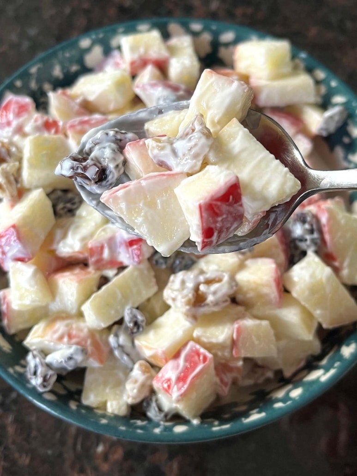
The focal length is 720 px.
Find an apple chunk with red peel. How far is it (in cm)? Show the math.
Pixel: (252, 169)
Opposite edges: (220, 131), (281, 202)
Apparent size = sqrt((281 - 220)**2 + (202 - 131)**2) = 94 px
Physical size ~ 2.3 cm
Depth = focal length * physical size / apparent size = 720 * 2.3 / 94 = 17.6 cm
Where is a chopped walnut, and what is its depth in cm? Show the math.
Pixel: (199, 290)
Opposite edges: (163, 294), (236, 286)
Apparent size = sqrt((236 - 163)**2 + (294 - 286)**2) = 73 px
Physical size ~ 2.2 cm
Depth = focal length * physical size / apparent size = 720 * 2.2 / 73 = 21.7 cm
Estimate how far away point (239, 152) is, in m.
0.18
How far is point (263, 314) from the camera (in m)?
0.22
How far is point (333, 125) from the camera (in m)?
0.24
